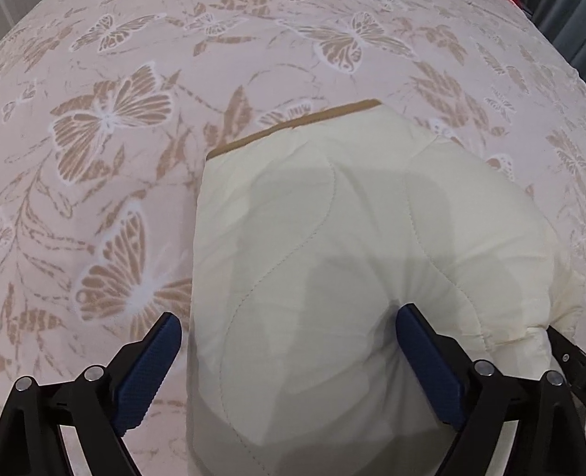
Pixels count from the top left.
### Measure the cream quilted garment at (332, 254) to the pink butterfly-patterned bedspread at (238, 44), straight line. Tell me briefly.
Roughly 25.0 centimeters.

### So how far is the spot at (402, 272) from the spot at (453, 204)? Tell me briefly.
Roughly 4.6 centimeters in a straight line.

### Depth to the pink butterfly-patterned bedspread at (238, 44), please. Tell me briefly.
About 24.5 centimeters.

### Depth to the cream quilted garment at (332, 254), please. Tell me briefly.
Approximately 12.3 centimeters.

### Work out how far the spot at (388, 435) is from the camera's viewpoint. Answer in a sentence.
The spot at (388, 435) sits about 9.5 centimeters away.

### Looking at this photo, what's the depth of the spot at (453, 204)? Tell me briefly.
About 12.9 centimeters.

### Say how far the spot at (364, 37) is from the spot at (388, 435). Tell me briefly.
About 37.1 centimeters, straight-line.

